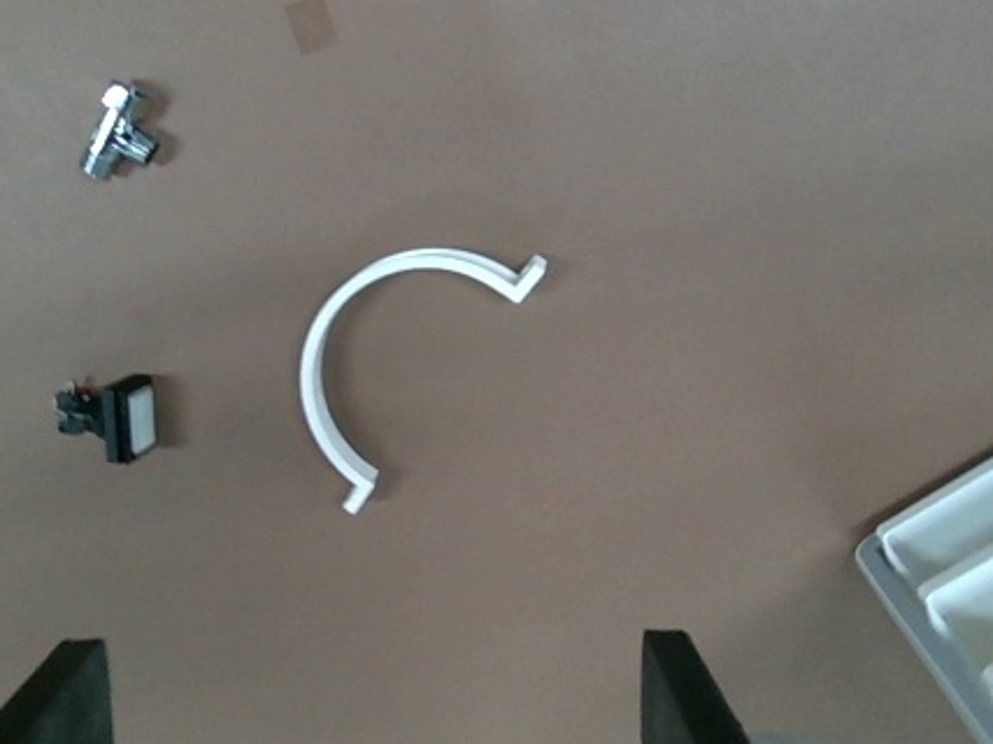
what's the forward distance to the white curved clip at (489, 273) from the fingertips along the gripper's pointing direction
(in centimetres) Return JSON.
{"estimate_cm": 36.7}
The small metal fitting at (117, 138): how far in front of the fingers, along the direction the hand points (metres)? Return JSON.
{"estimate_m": 0.379}
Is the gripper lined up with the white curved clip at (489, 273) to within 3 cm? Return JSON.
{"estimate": false}
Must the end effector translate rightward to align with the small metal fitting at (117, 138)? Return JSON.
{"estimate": false}
